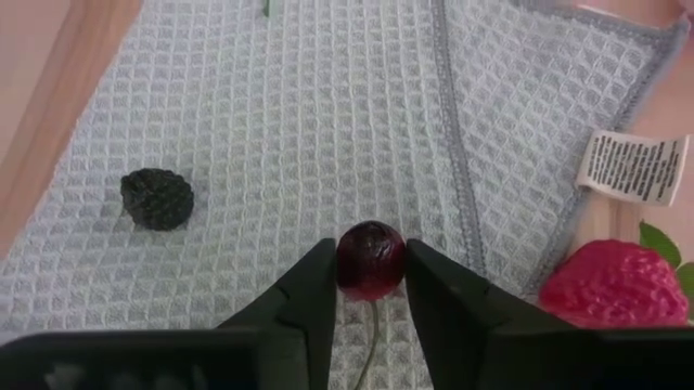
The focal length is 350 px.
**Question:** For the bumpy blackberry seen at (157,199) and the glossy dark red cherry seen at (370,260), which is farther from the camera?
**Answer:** Of the bumpy blackberry seen at (157,199) and the glossy dark red cherry seen at (370,260), the more distant from the viewpoint is the bumpy blackberry.

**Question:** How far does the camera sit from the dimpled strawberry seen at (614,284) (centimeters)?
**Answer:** The dimpled strawberry seen at (614,284) sits 9.6 centimeters from the camera.

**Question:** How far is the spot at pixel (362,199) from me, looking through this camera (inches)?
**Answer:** From the lens, the spot at pixel (362,199) is about 5.0 inches away.

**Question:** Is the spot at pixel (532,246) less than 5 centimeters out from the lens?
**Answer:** no

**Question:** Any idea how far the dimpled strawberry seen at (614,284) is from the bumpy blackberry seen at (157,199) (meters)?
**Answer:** A straight line from the dimpled strawberry seen at (614,284) to the bumpy blackberry seen at (157,199) would be 0.143 meters long.

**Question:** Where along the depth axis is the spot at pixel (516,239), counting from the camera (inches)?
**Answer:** Looking through the camera, the spot at pixel (516,239) is about 4.8 inches away.

